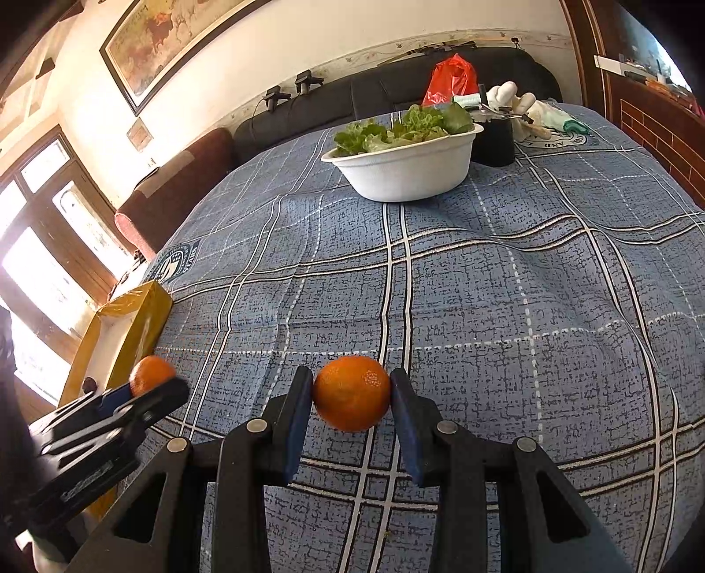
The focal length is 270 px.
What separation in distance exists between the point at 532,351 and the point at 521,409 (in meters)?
0.031

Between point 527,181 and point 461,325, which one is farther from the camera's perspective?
point 527,181

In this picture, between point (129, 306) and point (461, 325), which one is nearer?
point (461, 325)

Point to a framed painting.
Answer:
(172,39)

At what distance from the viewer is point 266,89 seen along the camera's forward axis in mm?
1236

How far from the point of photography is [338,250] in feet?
0.744

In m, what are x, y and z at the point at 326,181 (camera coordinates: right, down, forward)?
(-0.030, -0.167, 0.341)

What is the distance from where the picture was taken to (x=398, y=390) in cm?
10.0

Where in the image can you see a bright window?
[48,246]

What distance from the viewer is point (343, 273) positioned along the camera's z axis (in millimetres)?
206

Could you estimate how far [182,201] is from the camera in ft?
4.019

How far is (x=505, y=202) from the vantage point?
17.7cm

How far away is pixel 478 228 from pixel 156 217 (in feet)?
4.847

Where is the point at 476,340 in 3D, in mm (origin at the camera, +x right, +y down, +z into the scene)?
(69, 19, 133)

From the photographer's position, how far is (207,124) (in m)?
1.464

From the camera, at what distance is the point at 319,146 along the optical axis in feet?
1.507

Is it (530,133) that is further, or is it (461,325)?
(530,133)

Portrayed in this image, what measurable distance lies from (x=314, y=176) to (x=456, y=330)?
12.93 inches

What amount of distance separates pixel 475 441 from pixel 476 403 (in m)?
0.052
